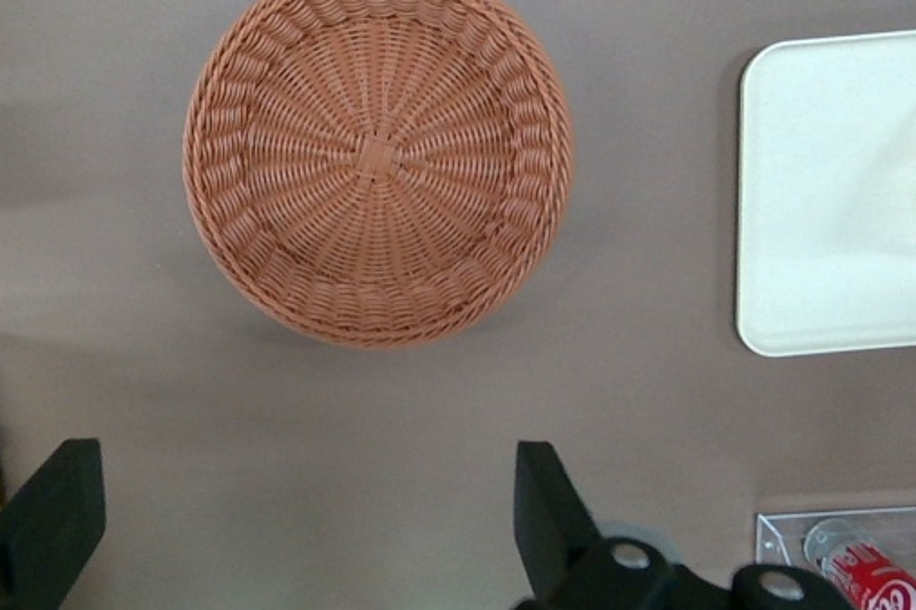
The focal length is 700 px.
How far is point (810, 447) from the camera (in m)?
0.629
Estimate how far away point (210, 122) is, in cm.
53.3
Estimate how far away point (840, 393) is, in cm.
61.8
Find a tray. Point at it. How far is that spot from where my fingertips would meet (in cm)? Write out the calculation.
Where the fingertips would meet: at (314, 451), depth: about 16.3 cm
Tray: at (833, 200), depth: about 58.3 cm
Forward = object depth - fingertip depth = 58.3 - 16.3 = 42.0 cm
Right of the fingertips: about 40.2 cm
Down from the fingertips: about -7.5 cm
Straight-line distance = sqrt(forward^2 + right^2 + down^2) = sqrt(42.0^2 + 40.2^2 + (-7.5)^2) = 58.6 cm
